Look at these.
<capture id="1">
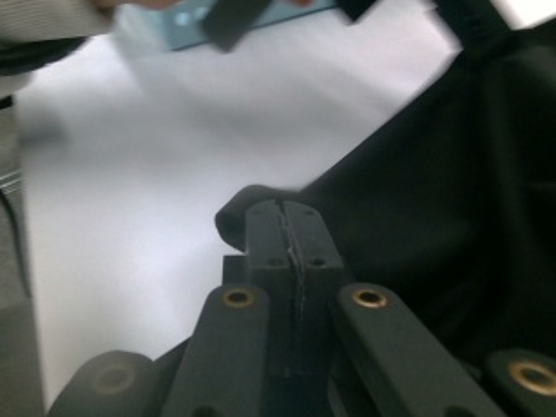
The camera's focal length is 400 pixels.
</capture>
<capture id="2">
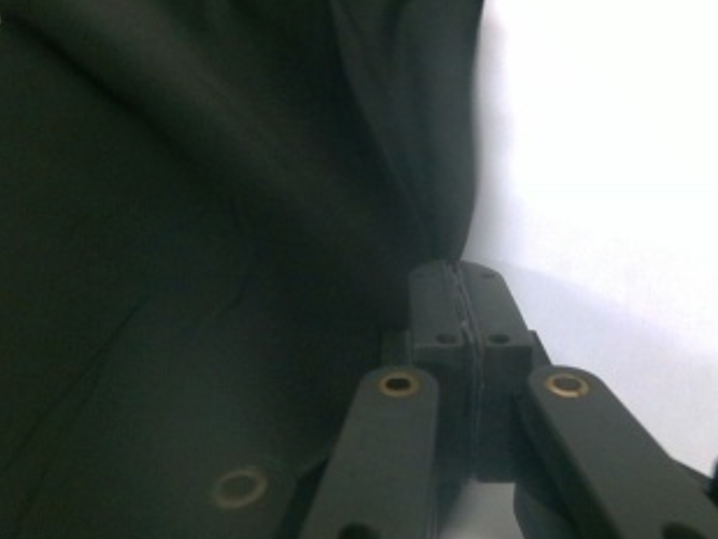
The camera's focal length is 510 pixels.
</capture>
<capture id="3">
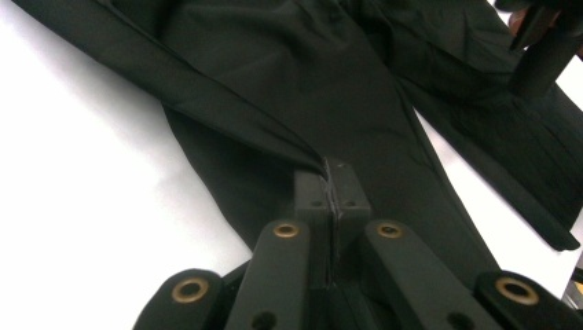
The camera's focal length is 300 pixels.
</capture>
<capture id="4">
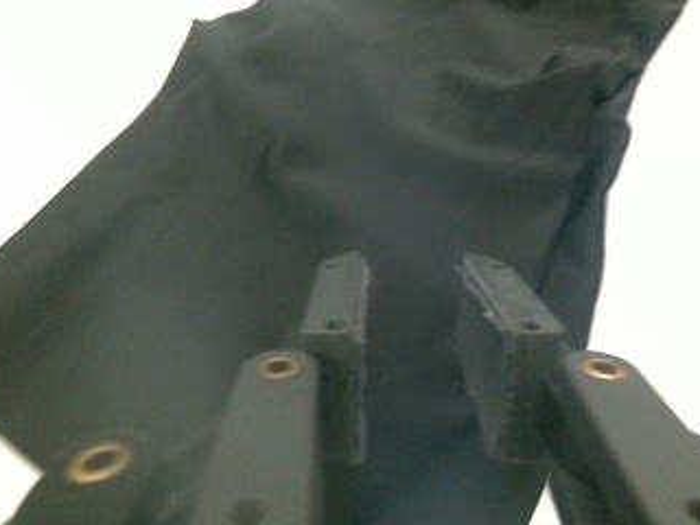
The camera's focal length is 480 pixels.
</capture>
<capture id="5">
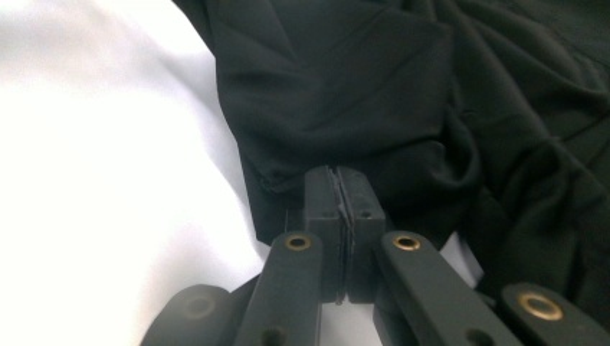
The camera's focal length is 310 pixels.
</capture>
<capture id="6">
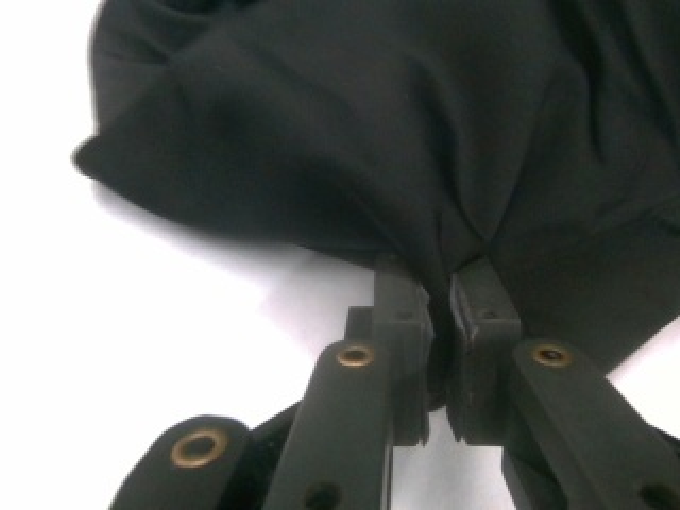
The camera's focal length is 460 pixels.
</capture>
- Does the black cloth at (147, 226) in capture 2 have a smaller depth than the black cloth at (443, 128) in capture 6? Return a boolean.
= False
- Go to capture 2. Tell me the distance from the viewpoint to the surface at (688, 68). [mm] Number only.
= 153
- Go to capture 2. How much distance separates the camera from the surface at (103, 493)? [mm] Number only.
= 130
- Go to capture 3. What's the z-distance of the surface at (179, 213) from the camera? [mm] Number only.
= 123
